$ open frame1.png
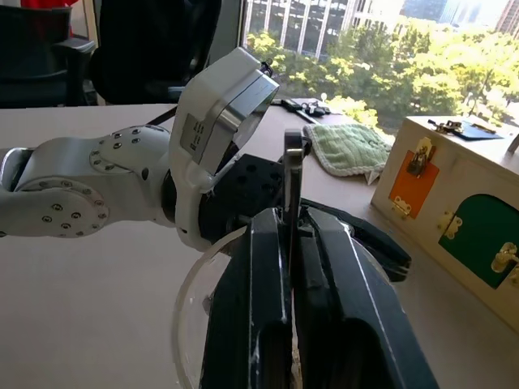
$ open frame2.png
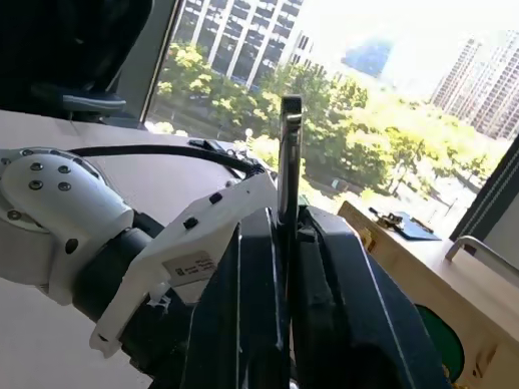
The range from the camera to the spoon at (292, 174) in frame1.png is 75 mm.
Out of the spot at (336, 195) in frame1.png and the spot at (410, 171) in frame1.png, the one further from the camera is the spot at (336, 195) in frame1.png.
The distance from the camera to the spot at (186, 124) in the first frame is 144 mm.
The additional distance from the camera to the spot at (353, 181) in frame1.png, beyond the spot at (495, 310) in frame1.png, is 186 mm.
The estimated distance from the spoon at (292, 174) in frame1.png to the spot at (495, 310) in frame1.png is 363 mm.
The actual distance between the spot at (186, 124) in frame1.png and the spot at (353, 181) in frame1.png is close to 412 mm.
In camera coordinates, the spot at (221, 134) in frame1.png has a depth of 138 mm.
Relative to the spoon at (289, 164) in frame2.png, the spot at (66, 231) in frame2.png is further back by 106 mm.
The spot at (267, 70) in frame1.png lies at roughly 159 mm from the camera.
